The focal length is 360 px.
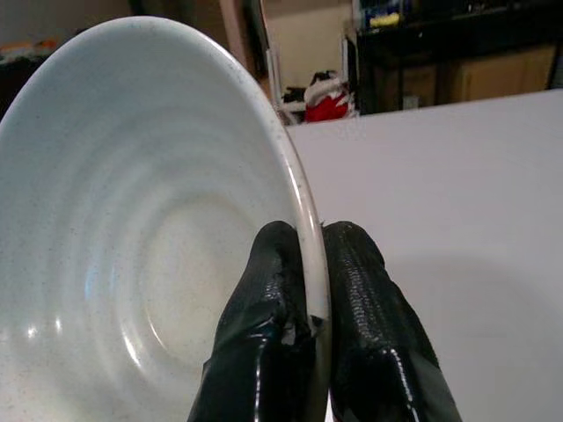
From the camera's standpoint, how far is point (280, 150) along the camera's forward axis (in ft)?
0.237

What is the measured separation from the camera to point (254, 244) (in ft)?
0.256

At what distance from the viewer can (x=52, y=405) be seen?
137 millimetres

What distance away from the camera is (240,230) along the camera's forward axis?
124 mm

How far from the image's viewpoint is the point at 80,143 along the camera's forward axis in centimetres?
13.6

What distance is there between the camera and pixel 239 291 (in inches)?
2.64

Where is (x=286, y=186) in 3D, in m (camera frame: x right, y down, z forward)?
(0.001, -0.004, 0.072)

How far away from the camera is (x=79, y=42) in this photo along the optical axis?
0.111 meters

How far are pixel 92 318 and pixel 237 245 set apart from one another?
0.074 m

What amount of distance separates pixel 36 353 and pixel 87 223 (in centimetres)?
5.5

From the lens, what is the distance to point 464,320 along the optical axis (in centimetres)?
26.0

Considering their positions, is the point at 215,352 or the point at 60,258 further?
the point at 60,258

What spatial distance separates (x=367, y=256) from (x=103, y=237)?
12.1cm

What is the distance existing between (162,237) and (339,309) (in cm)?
9.8

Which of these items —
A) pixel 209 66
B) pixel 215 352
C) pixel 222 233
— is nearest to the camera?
pixel 215 352

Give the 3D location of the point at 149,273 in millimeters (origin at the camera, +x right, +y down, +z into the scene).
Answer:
(-54, 27, 145)

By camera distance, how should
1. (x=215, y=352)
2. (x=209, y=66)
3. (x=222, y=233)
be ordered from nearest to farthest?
1. (x=215, y=352)
2. (x=209, y=66)
3. (x=222, y=233)

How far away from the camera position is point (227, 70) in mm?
79

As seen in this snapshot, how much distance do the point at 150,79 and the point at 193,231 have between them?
56mm

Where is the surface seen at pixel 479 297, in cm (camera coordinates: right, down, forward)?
(15.3, 7.0, 27.5)

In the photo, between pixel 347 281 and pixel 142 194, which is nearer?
pixel 347 281

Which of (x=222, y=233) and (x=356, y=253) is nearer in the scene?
(x=356, y=253)

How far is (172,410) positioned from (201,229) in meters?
0.066
